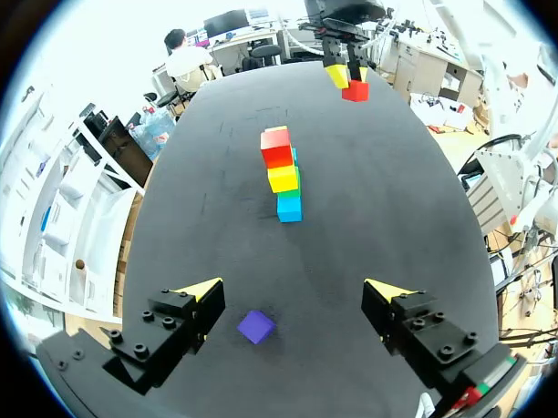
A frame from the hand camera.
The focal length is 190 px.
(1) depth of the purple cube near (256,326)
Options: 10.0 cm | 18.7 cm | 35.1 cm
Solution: 18.7 cm
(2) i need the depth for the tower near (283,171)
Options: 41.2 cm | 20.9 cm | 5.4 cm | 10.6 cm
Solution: 20.9 cm
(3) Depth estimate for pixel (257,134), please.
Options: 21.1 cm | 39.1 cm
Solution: 39.1 cm
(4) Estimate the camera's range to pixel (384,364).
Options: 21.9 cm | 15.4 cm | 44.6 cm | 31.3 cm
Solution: 15.4 cm
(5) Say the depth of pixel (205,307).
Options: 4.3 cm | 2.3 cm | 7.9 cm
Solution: 7.9 cm
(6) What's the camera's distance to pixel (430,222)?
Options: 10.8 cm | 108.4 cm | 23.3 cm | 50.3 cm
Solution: 23.3 cm
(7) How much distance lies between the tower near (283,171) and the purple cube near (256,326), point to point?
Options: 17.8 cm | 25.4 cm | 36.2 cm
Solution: 17.8 cm
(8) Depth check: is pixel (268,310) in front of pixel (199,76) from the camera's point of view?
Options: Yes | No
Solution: Yes
